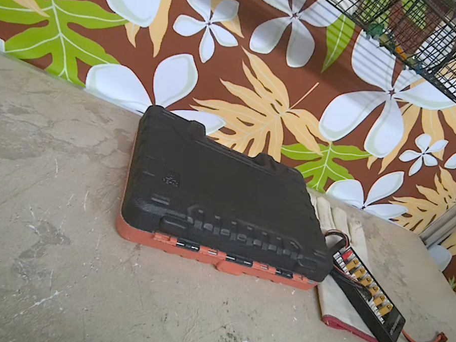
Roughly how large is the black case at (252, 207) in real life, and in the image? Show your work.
True size ≈ 25.7 cm
Edge pixels: (131, 161), (321, 233)
Apparent size = √((321 - 131)² + (233 - 161)²) = 203 px
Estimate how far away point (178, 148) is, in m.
0.417
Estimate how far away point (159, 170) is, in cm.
36.9
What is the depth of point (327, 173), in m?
0.707
